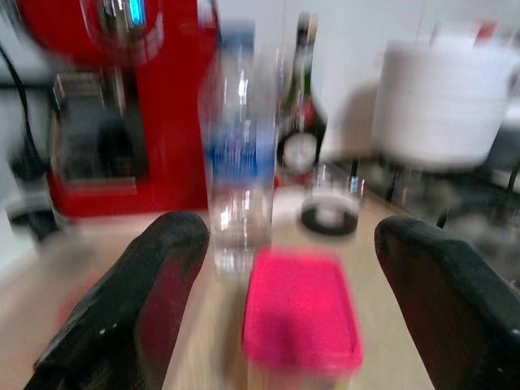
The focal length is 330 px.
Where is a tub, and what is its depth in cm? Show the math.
Pixel: (301, 321)
Endpoints: (244, 319), (356, 319)
Size in pixels = 356 - 244 = 112 px
True size ≈ 6.4 cm
Distance from the camera = focal length * true size / size in pixels = 330 * 6.4 / 112 = 18.9 cm
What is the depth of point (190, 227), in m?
0.09
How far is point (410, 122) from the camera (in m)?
0.49
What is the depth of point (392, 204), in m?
0.45
